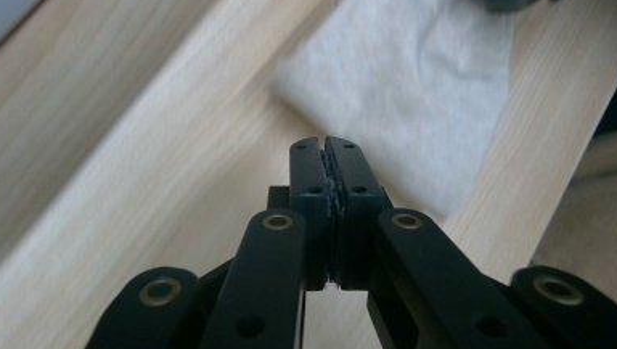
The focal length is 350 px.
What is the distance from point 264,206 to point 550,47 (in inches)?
6.34

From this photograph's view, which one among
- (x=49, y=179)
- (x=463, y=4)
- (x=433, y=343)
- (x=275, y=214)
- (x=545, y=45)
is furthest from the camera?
(x=545, y=45)

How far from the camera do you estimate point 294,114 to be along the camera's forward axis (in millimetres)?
139

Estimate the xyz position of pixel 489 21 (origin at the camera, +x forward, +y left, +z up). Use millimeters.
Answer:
(157, -81, 68)

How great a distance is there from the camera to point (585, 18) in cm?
18.1

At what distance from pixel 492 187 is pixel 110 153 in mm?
159

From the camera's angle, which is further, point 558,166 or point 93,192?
point 558,166

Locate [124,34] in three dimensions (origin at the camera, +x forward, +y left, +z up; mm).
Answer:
(125, 67, 51)

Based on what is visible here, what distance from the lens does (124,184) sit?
4.78 inches

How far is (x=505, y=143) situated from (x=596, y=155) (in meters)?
0.137

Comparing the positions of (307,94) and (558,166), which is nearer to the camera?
(307,94)

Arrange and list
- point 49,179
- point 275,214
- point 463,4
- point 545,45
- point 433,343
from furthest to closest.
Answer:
point 545,45, point 463,4, point 49,179, point 275,214, point 433,343

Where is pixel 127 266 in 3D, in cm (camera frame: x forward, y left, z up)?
(12.0, 6.3, -3.2)

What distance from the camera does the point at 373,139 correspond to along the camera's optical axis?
129 mm

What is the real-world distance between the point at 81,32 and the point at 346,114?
0.100 meters

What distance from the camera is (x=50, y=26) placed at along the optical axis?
0.388 feet

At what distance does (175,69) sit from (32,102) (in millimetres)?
49

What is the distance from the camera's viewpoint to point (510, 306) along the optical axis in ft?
0.171

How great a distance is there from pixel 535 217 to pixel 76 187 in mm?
193

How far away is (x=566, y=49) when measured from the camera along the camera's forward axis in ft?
0.580

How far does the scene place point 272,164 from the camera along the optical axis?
135 mm

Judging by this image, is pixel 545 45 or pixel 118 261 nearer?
pixel 118 261

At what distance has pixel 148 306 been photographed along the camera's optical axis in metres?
0.054
